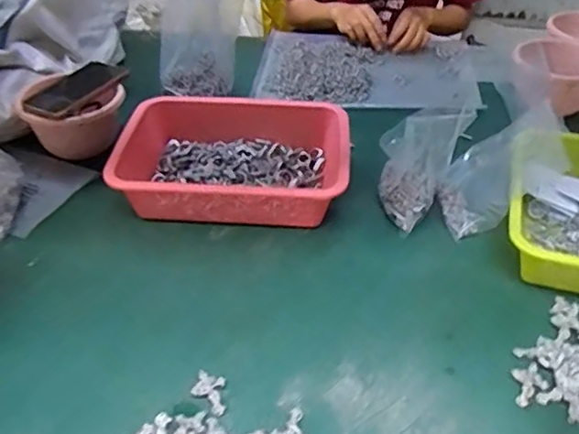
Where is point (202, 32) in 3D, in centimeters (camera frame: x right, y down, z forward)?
(-14.3, -30.2, 96.2)

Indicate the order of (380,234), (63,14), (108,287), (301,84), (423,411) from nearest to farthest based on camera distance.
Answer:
(423,411) < (108,287) < (380,234) < (63,14) < (301,84)

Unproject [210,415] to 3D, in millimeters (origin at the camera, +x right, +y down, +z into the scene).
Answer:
(-75, 187, 554)

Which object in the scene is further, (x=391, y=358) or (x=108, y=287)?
(x=108, y=287)

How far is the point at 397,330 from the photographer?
0.632 metres

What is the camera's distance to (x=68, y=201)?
804mm

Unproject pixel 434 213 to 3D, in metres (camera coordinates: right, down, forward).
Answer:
(0.190, -0.004, 0.771)

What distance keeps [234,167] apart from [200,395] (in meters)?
0.362

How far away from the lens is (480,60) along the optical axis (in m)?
1.139

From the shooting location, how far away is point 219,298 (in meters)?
0.667

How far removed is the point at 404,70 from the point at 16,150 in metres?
0.674

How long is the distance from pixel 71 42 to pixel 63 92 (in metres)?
0.136

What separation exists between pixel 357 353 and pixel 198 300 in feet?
0.613

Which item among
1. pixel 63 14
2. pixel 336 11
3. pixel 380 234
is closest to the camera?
pixel 380 234

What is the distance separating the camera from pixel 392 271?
0.704 m

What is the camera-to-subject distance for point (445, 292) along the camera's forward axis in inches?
26.62

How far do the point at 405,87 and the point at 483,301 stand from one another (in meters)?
0.501

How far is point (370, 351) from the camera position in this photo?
61.2cm

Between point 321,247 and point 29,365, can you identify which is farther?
point 321,247

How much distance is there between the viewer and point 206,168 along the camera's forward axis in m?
0.832

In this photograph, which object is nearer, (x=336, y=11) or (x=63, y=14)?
(x=63, y=14)

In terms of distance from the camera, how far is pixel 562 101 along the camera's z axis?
930mm

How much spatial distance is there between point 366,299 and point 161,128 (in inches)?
15.83
